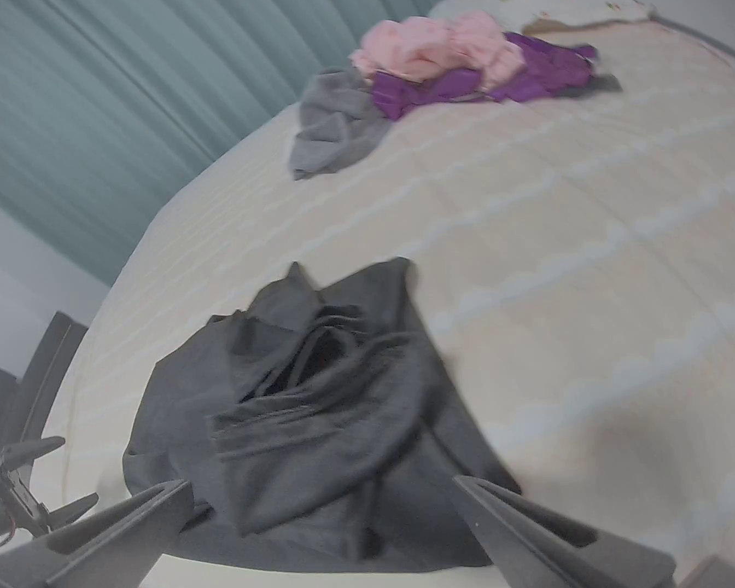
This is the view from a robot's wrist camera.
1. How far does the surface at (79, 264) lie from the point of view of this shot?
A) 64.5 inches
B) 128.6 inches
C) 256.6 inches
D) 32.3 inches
A)
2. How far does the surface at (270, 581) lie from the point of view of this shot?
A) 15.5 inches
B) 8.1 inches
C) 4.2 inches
C)
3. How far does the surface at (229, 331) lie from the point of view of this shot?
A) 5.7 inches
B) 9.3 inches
B)
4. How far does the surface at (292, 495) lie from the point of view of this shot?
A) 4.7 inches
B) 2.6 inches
A)
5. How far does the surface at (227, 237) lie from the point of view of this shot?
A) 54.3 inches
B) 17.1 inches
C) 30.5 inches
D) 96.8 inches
B)
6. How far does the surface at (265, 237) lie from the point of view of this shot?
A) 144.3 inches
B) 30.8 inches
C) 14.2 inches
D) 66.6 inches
C)
